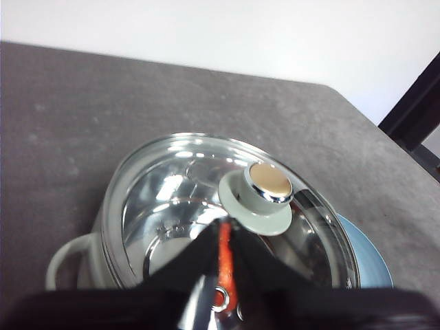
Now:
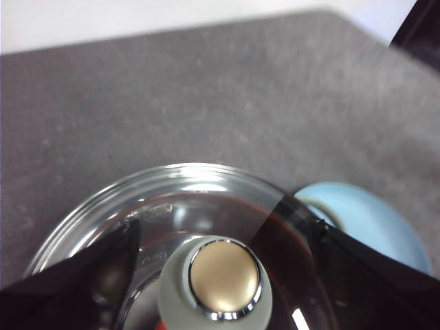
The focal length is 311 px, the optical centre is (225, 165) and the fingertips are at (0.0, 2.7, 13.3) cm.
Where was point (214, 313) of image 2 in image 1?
[264, 196]
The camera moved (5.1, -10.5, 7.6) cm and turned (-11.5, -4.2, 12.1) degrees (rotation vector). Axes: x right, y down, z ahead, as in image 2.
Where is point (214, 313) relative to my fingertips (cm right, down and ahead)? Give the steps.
In image 1: (264, 196)
Lens distortion: small
Without the rotation = (264, 196) rotated by (11.5, 4.2, -12.1) degrees = (287, 122)
Parallax in y = 122 - 313 = -191 px
Pixels from centre = 122 - 165 = -43 px
Depth = (focal length * move down - pixels from centre * move ahead) / parallax = (311 * (-10.5) - (-43) * 7.6) / (-191) = (-3265.5 - (-326.8)) / (-191) = -2938.7 / (-191) = 15.4 cm
Right of the camera = (x - centre x) * depth / focal length = (214 - 225) * 15.4 / 311 = -0.5 cm
Down from the camera = (y - centre y) * depth / focal length = (313 - 165) * 15.4 / 311 = 7.3 cm
Offset = (right, down, depth) - fingertips = (-0.5, 7.3, 15.4) - (0.0, 2.7, 13.3) = (-0.5, 4.6, 2.1) cm
Between the fingers? no
